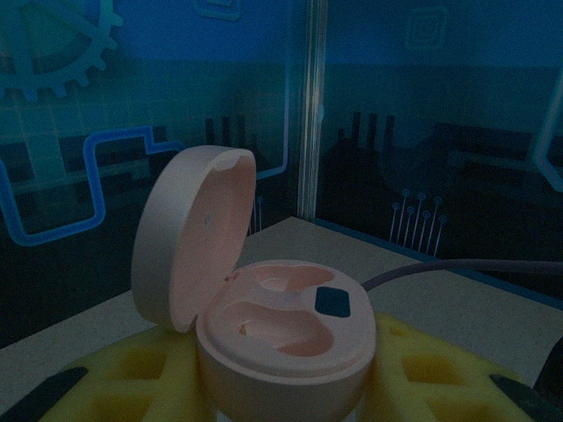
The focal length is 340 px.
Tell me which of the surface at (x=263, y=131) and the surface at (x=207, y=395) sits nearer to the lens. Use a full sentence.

Of the surface at (x=263, y=131) and the surface at (x=207, y=395), the lower depth value goes to the surface at (x=207, y=395).

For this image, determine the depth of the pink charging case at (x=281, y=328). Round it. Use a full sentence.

Relative to the camera, the pink charging case at (x=281, y=328) sits at a depth of 3 inches.

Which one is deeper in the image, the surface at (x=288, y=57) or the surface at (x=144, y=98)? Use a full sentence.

Seen from the camera, of the surface at (x=144, y=98) and the surface at (x=288, y=57) the further one is the surface at (x=288, y=57).

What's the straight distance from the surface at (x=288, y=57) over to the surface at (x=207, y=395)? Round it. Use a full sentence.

Between the surface at (x=288, y=57) and the surface at (x=207, y=395), the distance is 33 inches.

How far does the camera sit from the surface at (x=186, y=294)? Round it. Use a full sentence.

The camera sees the surface at (x=186, y=294) at a depth of 3 inches.

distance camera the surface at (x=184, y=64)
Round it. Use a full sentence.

Seen from the camera, the surface at (x=184, y=64) lies at a depth of 24 inches.

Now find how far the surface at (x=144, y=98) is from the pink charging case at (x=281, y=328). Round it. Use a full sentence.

The pink charging case at (x=281, y=328) and the surface at (x=144, y=98) sit about 23 inches from each other.

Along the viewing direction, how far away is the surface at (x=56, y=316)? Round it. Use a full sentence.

From the lens, the surface at (x=56, y=316) is about 22 inches away.

